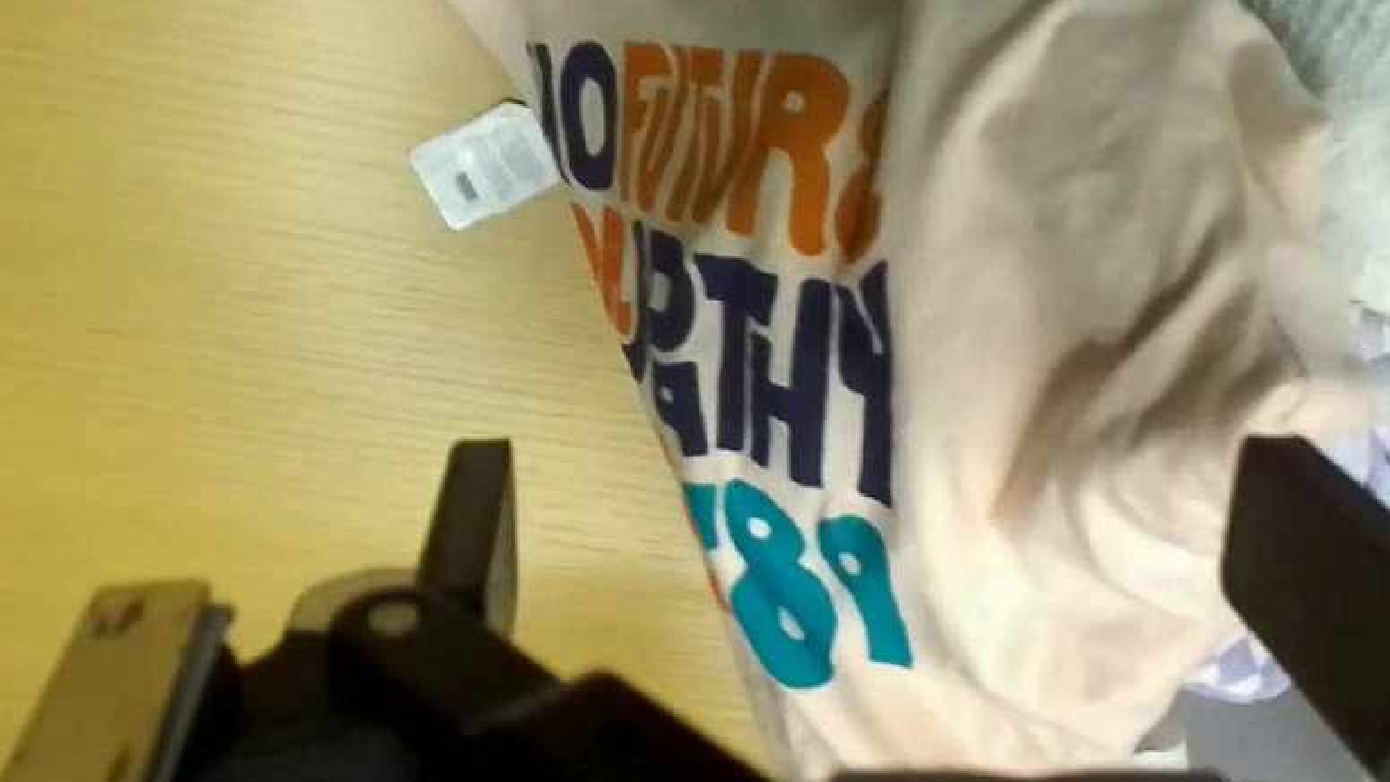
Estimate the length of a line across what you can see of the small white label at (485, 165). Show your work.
Physical size ~ 3.2 cm
Opposite edges: (465, 124), (509, 211)
Size in the image = sqrt((509 - 465)**2 + (211 - 124)**2) = 97 px
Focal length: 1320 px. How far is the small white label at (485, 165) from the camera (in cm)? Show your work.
Depth = focal length * physical size / size in the image = 1320 * 3.2 / 97 = 43.5 cm
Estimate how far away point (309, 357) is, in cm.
47.1
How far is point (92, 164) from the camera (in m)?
0.43
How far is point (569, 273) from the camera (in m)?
0.46
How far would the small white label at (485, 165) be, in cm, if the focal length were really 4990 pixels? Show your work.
Depth = focal length * physical size / size in the image = 4990 * 3.2 / 97 = 164.6 cm
